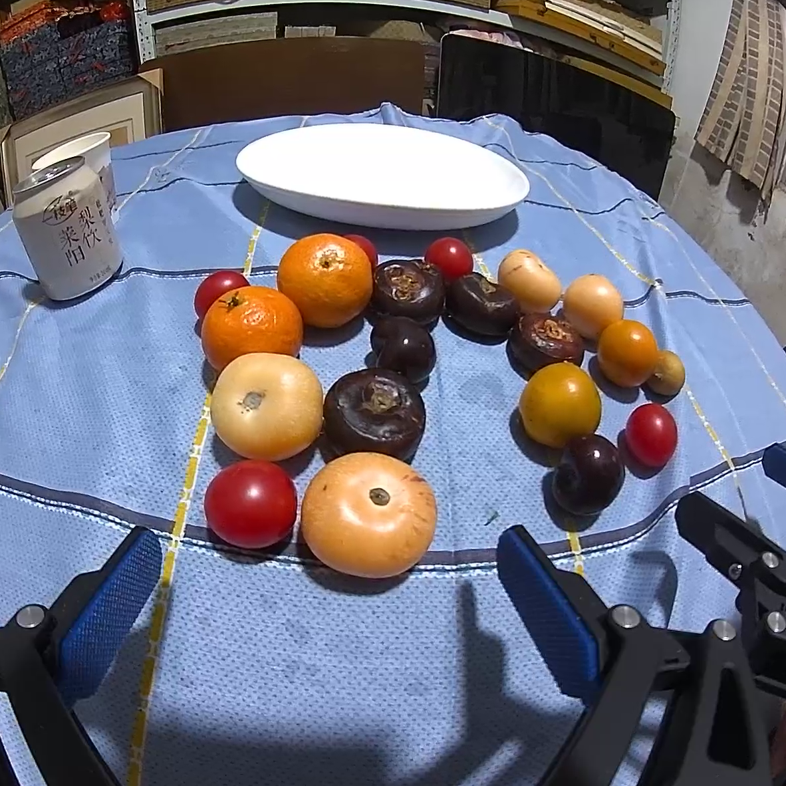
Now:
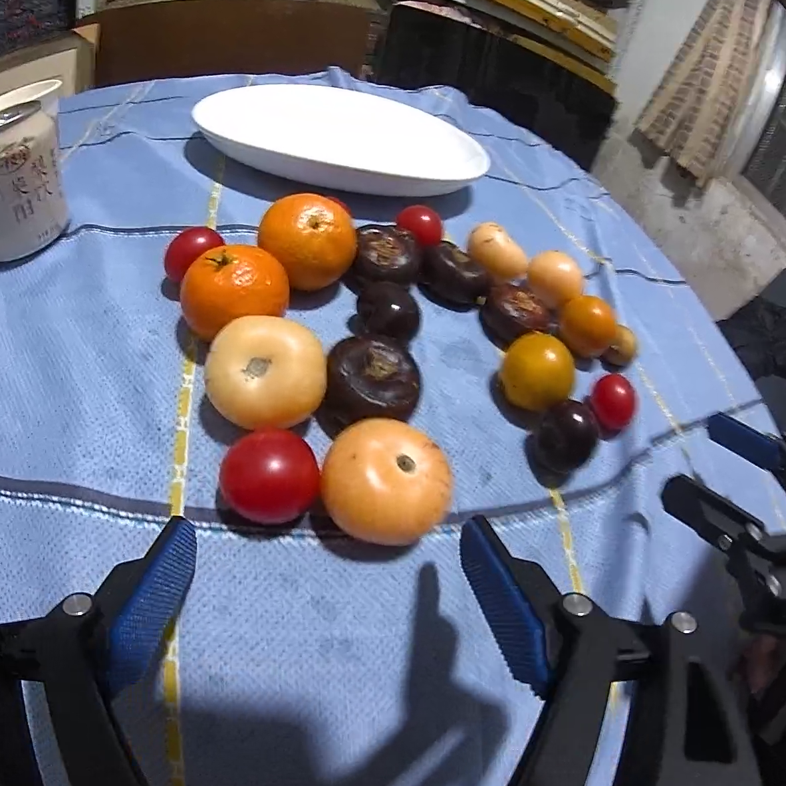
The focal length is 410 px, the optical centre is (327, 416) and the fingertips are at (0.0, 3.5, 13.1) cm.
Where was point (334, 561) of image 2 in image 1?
[315, 589]
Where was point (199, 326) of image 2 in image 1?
[214, 362]
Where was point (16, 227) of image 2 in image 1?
[70, 270]
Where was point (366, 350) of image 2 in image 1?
[367, 385]
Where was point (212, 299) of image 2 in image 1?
[223, 338]
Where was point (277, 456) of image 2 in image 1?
[257, 485]
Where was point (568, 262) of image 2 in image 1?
[606, 286]
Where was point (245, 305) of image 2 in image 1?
[252, 343]
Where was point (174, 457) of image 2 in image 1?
[184, 480]
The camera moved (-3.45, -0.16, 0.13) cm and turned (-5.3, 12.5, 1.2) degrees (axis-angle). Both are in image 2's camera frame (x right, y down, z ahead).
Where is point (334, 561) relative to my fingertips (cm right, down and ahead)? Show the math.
Same point in image 1: (315, 589)
Lens distortion: small
Without the rotation = (315, 589) rotated by (5.3, -12.5, -1.2) degrees = (229, 551)
Disparity in x = 229 - 334 = -105 px
Pixels from centre = 229 - 327 = -98 px
Depth = (focal length * move right - pixels from centre * move ahead) / disparity = (410 * (-3.45) - (-98) * 0.13) / (-105) = (-1414.5 - (-12.74)) / (-105) = -1401.76 / (-105) = 13.4 cm
Right of the camera ~ 0.2 cm
Down from the camera ~ 4.9 cm
From the fingertips = (right, down, depth) - fingertips = (0.2, 4.9, 13.4) - (0.0, 3.5, 13.1) = (0.2, 1.4, 0.3) cm
Between the fingers? maybe
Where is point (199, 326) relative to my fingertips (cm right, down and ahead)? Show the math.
Same point in image 1: (214, 362)
Lens distortion: small
Without the rotation = (214, 362) rotated by (5.3, -12.5, -1.2) degrees = (105, 319)
Disparity in x = 105 - 199 = -94 px
Pixels from centre = 105 - 327 = -222 px
Depth = (focal length * move right - pixels from centre * move ahead) / disparity = (410 * (-3.45) - (-222) * 0.13) / (-94) = (-1414.5 - (-28.86)) / (-94) = -1385.64 / (-94) = 14.7 cm
Right of the camera ~ -4.9 cm
Down from the camera ~ -3.4 cm
From the fingertips = (right, down, depth) - fingertips = (-4.9, -3.4, 14.7) - (0.0, 3.5, 13.1) = (-4.9, -6.9, 1.6) cm
Between the fingers? no
